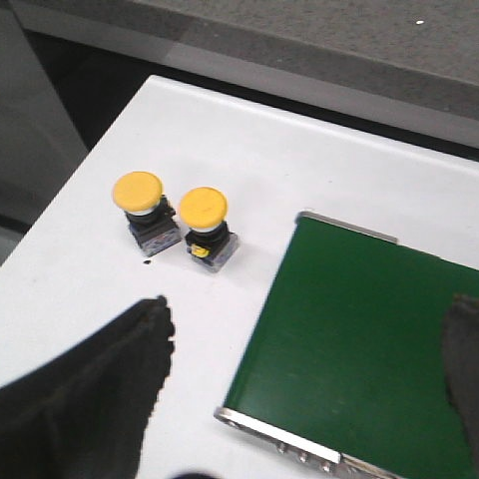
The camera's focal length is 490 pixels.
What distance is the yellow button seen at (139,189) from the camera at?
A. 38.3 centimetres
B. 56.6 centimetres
A
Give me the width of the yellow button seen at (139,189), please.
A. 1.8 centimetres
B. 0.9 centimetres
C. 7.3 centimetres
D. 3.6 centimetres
D
